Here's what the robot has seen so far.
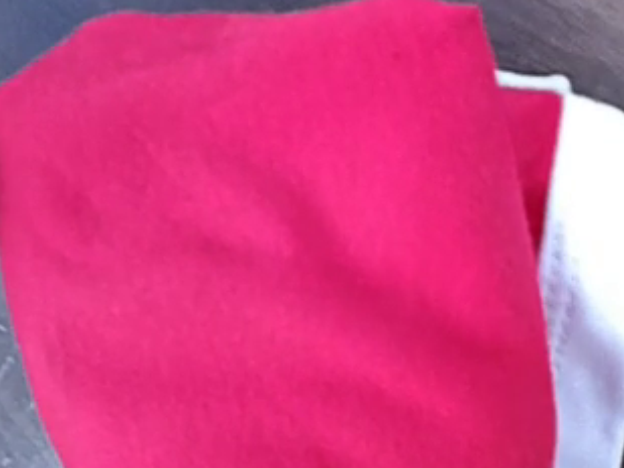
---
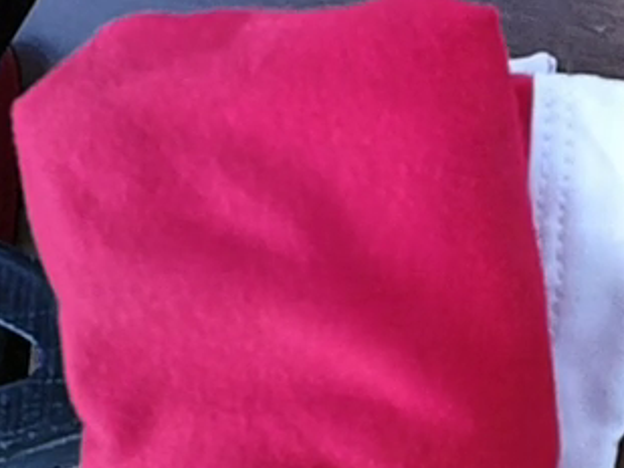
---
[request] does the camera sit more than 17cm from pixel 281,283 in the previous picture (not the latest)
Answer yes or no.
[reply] no
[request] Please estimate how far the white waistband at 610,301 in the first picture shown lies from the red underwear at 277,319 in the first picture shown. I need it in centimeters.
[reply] roughly 4.9cm
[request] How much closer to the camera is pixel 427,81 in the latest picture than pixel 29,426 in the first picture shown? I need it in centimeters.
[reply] 8.0cm
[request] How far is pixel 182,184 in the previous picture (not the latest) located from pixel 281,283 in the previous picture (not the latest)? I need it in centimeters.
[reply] roughly 1.6cm
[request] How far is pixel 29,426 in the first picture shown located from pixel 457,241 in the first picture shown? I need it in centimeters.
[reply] roughly 12.5cm
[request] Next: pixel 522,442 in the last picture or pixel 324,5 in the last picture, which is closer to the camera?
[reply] pixel 522,442 in the last picture
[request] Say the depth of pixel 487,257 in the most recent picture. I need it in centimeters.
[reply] roughly 7.4cm
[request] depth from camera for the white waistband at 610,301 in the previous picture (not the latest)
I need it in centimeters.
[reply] roughly 9.0cm
